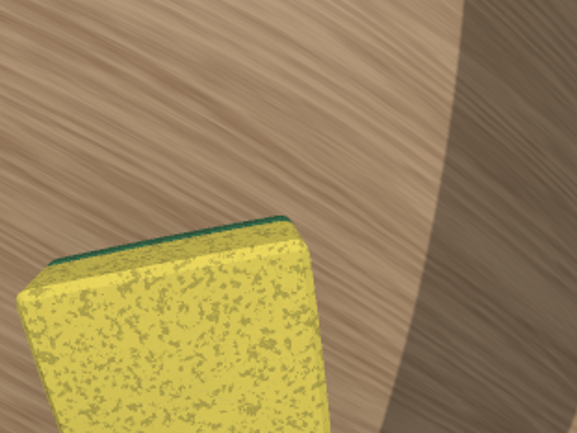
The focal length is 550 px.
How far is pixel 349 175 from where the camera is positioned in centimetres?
14.1

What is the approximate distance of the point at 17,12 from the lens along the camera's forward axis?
122 mm

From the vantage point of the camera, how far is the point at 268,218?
0.138 meters

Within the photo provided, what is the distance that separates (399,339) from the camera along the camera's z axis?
0.499 ft

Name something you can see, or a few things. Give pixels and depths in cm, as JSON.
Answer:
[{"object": "sponge", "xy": [193, 404], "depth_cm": 11.7}]

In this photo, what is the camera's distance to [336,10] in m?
0.132

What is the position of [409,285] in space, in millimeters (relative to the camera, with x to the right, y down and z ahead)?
(34, 18, 149)

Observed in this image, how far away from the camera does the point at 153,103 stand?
0.431 feet

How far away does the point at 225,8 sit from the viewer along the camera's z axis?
0.129m

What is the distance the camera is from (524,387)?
16.1 centimetres

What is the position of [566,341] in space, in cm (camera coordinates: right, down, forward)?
(9.2, 3.6, 16.0)
